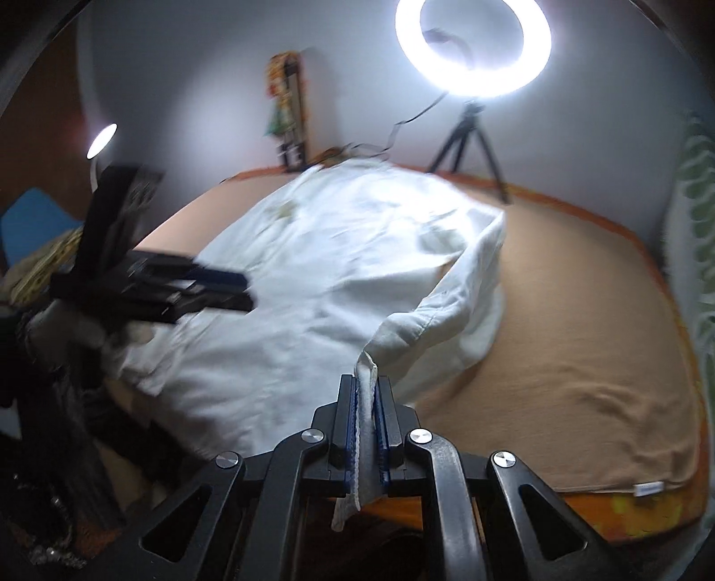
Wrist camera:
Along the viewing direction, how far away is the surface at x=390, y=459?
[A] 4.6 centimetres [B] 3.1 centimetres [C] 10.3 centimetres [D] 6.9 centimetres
[D]

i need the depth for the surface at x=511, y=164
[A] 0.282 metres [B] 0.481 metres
[B]

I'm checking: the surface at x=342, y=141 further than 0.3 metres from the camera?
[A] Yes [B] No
[A]

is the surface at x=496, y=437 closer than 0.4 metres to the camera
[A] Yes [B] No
[A]

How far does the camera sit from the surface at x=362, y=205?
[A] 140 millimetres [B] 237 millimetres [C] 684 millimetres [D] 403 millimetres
[D]

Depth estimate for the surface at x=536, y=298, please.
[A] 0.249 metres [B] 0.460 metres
[A]

